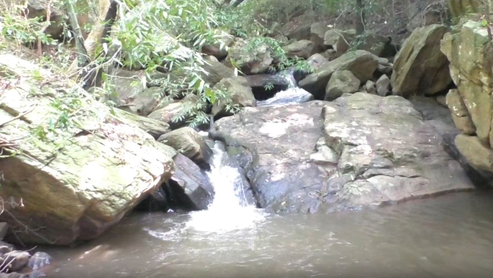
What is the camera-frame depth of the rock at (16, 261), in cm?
551.2
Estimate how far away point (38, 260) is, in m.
5.820
